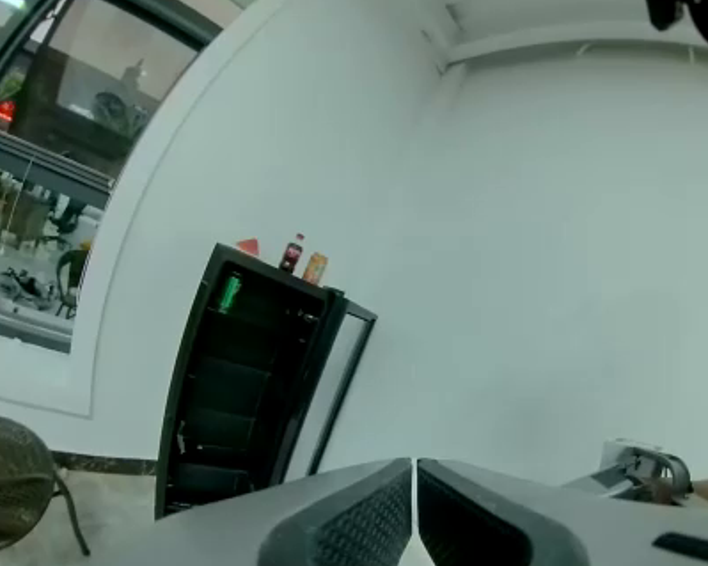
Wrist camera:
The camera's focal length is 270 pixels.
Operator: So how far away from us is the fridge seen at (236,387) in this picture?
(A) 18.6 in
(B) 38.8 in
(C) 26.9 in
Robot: (B) 38.8 in
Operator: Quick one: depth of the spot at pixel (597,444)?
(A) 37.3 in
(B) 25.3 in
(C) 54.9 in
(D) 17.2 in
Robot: (D) 17.2 in
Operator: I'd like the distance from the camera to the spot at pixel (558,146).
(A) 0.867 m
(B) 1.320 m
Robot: (A) 0.867 m
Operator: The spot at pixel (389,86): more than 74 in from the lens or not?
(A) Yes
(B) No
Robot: (B) No
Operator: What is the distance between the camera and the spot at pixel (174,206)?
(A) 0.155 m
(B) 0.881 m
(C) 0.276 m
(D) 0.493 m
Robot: (B) 0.881 m
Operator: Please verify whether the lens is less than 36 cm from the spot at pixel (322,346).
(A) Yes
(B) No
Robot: (B) No
